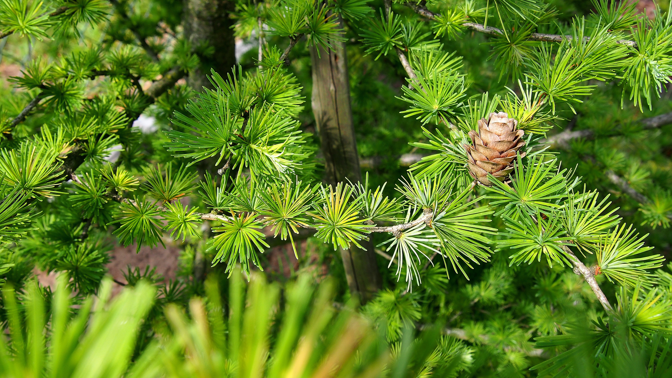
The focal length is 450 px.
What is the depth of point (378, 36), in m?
0.257
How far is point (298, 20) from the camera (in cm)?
22.9
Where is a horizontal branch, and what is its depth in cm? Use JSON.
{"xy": [408, 225], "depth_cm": 19.4}
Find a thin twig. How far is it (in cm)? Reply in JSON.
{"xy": [585, 274], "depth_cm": 18.2}
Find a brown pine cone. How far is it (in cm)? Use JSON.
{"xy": [494, 148], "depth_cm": 19.3}
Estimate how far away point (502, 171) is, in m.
0.195
